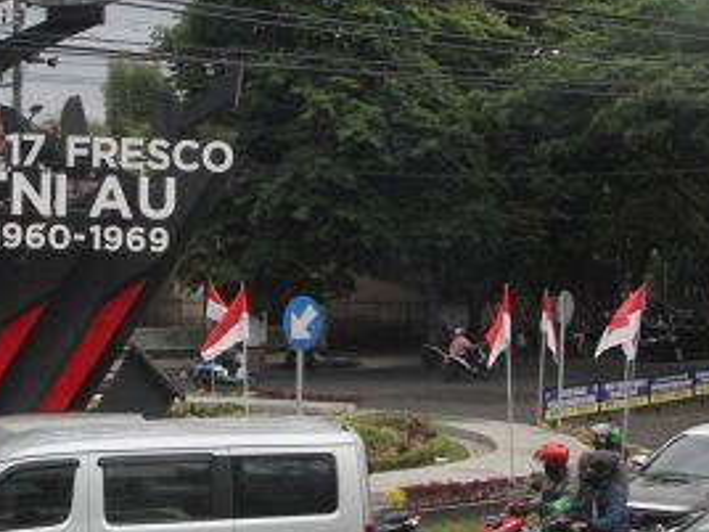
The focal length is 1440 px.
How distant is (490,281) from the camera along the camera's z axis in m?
47.7

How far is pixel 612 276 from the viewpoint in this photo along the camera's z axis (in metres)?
52.8

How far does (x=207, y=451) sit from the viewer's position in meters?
10.8

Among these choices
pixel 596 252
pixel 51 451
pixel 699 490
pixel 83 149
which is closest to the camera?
pixel 51 451

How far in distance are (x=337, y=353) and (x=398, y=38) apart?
16.0 m

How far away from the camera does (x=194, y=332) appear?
4994 cm

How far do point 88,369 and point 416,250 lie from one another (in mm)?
20469

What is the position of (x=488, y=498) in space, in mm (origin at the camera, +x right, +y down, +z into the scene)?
(1826, 3180, 19571)

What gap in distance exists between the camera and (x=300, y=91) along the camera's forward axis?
40710mm

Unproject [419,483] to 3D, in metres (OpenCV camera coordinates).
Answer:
(0.91, 3.06, 20.22)

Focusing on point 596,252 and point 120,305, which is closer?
point 120,305

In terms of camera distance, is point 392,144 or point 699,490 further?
point 392,144

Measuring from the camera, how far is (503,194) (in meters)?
45.2

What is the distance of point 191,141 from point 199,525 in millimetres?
12666

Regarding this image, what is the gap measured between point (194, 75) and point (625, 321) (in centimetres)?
2427

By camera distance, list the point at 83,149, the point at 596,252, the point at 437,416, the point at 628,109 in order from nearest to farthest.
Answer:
1. the point at 83,149
2. the point at 437,416
3. the point at 628,109
4. the point at 596,252

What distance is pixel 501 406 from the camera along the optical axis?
33.7m

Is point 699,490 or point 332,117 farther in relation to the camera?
point 332,117

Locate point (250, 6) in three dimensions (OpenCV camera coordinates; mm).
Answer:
(-2871, -7122, 40221)

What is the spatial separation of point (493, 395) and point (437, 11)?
1259 cm

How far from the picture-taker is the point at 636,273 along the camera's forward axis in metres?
51.7

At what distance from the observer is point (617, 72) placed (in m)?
38.9

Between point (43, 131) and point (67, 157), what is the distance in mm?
531
